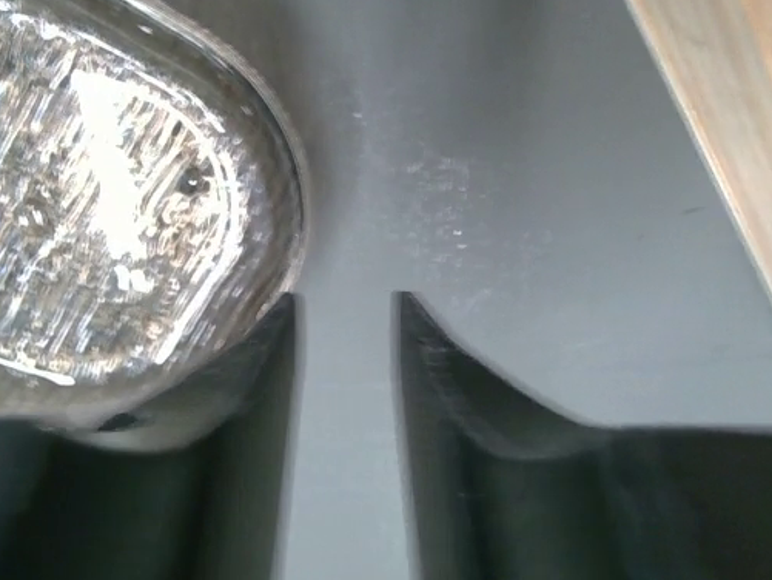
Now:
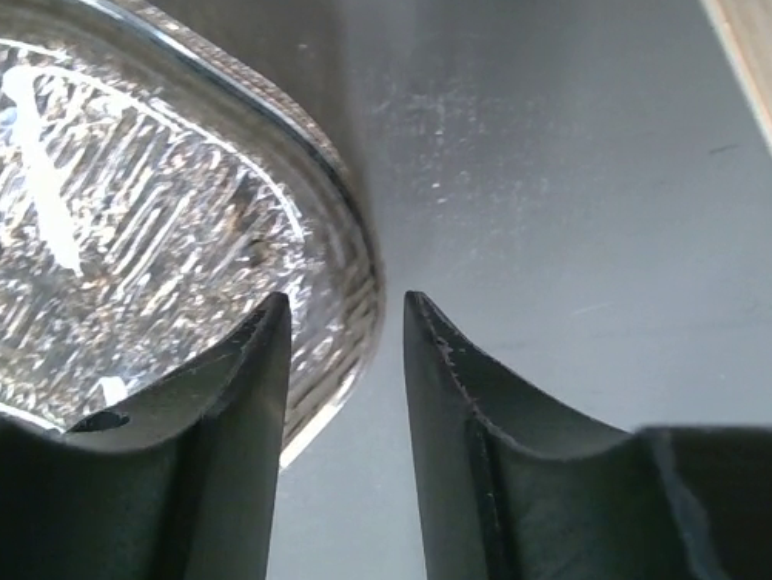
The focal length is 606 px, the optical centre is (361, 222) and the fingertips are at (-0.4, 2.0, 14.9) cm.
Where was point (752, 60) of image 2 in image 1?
[714, 140]
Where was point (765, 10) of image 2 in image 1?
[720, 102]
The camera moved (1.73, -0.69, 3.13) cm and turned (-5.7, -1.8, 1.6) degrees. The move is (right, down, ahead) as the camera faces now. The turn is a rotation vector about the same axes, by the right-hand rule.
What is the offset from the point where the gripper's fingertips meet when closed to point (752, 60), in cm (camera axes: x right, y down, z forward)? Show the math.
Same point in image 1: (714, 140)
Lens distortion: small
Without the rotation = (714, 140) rotated by (5.7, 1.8, -1.6) degrees = (744, 65)
Parallax in x = 744 − 752 = -8 px, too small to triangulate
Depth ≈ 15.1 cm
Right of the camera ≈ 9.9 cm
Down from the camera ≈ -4.1 cm
From the fingertips = (right, down, depth) − fingertips = (9.9, -4.1, 15.1) − (-0.4, 2.0, 14.9) = (10.3, -6.1, 0.2) cm
Between the fingers? no
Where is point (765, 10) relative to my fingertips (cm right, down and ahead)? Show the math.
Same point in image 1: (720, 102)
Lens distortion: too large to triangulate
Depth ≈ 13.1 cm
Right of the camera ≈ 8.9 cm
Down from the camera ≈ -4.7 cm
From the fingertips = (right, down, depth) − fingertips = (8.9, -4.7, 13.1) − (-0.4, 2.0, 14.9) = (9.3, -6.7, -1.8) cm
Between the fingers? no
